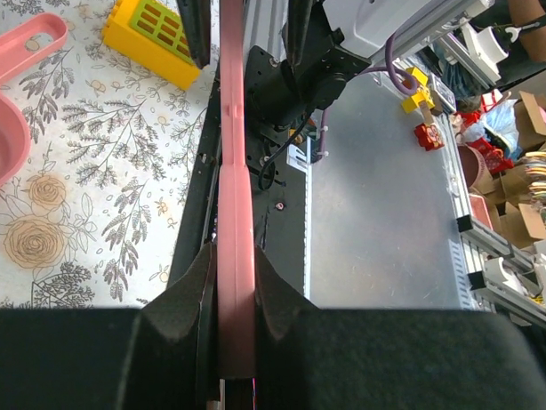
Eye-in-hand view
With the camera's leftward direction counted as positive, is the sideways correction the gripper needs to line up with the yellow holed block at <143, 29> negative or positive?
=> positive
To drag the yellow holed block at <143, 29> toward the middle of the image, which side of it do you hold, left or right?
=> right
